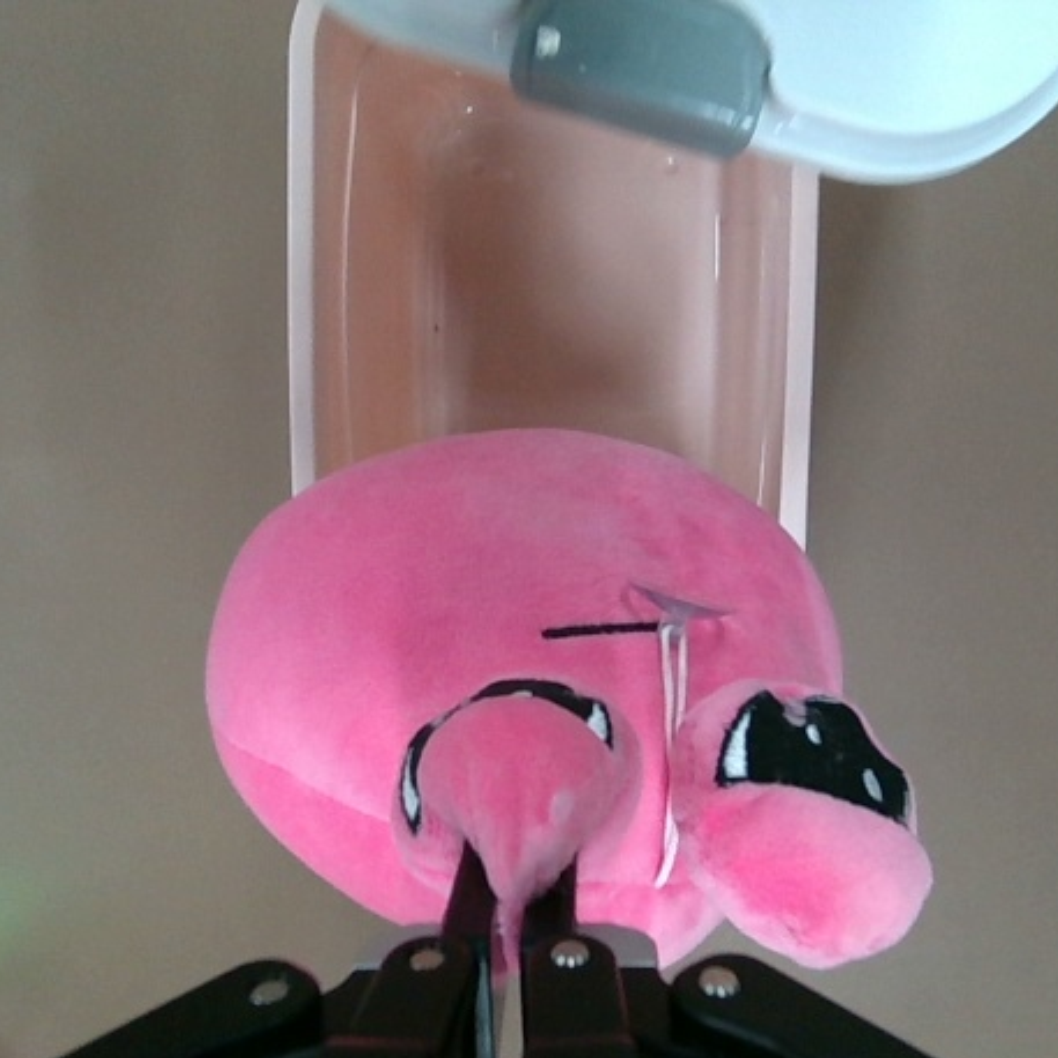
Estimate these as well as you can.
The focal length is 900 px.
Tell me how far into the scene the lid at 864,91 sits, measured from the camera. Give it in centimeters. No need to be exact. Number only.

27

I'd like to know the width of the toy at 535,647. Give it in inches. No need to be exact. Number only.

6

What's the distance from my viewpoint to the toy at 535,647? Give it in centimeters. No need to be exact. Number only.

20

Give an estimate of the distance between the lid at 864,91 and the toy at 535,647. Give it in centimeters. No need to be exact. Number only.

20

